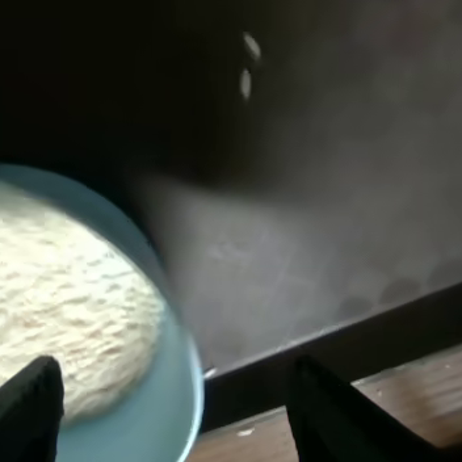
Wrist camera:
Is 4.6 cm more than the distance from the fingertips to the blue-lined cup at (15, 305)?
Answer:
no
